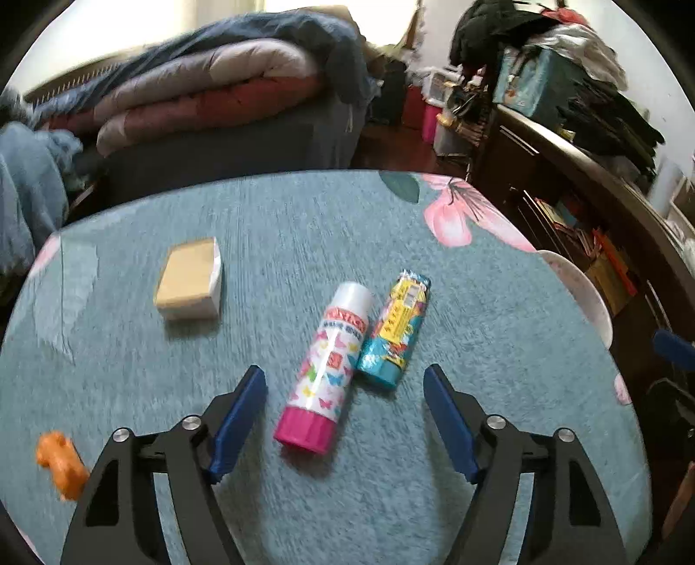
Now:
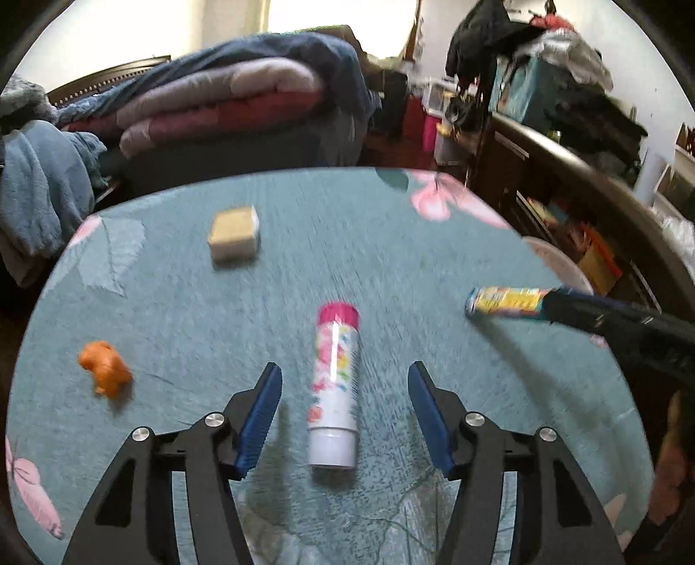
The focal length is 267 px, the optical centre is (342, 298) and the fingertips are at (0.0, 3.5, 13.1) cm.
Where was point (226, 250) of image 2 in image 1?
[178, 312]
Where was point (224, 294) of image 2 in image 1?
[179, 377]
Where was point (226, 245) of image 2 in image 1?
[176, 307]
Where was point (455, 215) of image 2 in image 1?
[477, 237]
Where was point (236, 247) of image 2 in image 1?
[190, 310]
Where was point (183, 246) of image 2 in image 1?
[134, 292]
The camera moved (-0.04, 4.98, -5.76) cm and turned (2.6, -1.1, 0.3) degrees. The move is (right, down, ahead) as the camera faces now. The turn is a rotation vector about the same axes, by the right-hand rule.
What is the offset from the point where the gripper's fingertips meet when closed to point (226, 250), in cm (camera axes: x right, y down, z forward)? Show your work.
Match in image 1: (178, 312)
Lens distortion: too large to triangulate
Estimated depth ≈ 18.6 cm
Right of the camera ≈ -8.8 cm
Down from the camera ≈ -3.7 cm
From the fingertips = (right, down, depth) - fingertips = (-8.8, -3.7, 18.6) - (0.0, 3.5, 13.1) = (-8.8, -7.2, 5.5) cm
Between the fingers? no
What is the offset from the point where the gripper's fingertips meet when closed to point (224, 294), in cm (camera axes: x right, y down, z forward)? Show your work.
Match in image 1: (179, 377)
Lens distortion: too large to triangulate
Estimated depth ≈ 17.2 cm
Right of the camera ≈ -8.2 cm
Down from the camera ≈ -0.3 cm
From the fingertips = (right, down, depth) - fingertips = (-8.2, -0.3, 17.2) - (0.0, 3.5, 13.1) = (-8.2, -3.8, 4.1) cm
Between the fingers? no
